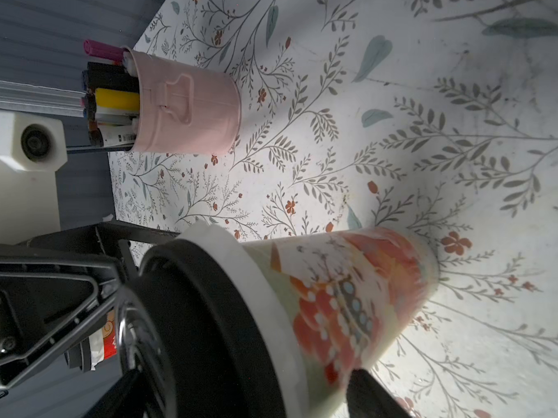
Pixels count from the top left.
I want to touch the pink pen holder @ (185, 111). How should I move, in my own frame?
(a) left 69 mm, down 62 mm, forward 236 mm
(b) right 69 mm, down 62 mm, forward 236 mm
(c) right 69 mm, up 62 mm, forward 236 mm
(d) left 69 mm, up 62 mm, forward 236 mm
Answer:
d
